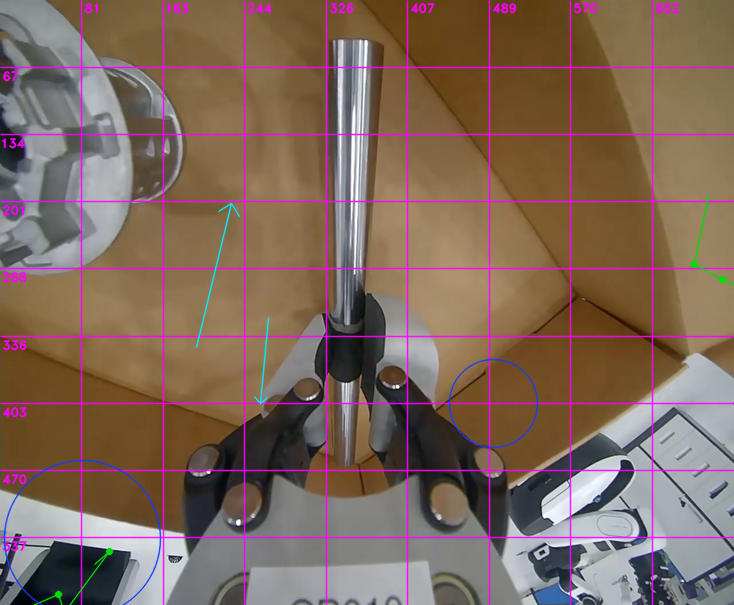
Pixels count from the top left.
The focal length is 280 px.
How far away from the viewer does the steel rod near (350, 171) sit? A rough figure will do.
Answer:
83 millimeters
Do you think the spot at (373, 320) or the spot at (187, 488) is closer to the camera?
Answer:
the spot at (187, 488)
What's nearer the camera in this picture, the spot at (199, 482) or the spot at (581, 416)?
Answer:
the spot at (199, 482)
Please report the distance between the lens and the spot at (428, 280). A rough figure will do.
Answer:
143 millimeters
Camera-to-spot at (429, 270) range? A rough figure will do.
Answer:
140 millimeters
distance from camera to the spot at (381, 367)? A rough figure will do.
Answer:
93 millimeters
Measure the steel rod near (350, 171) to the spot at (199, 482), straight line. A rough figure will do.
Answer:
91 millimeters
